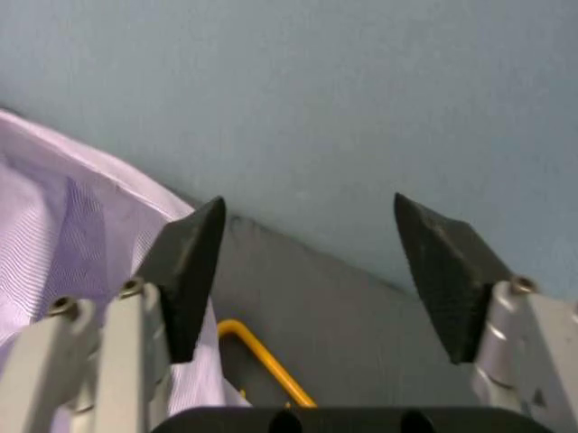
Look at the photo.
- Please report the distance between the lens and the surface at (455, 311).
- 95mm
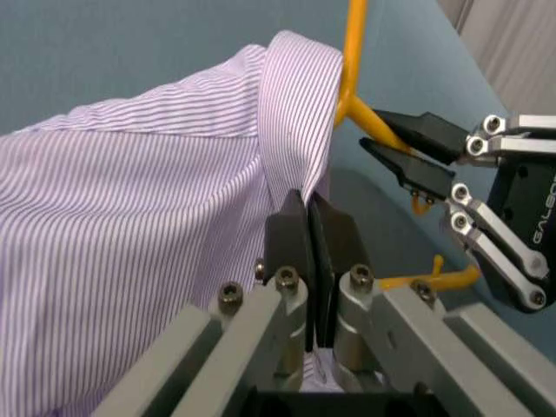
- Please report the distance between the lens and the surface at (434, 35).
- 539mm
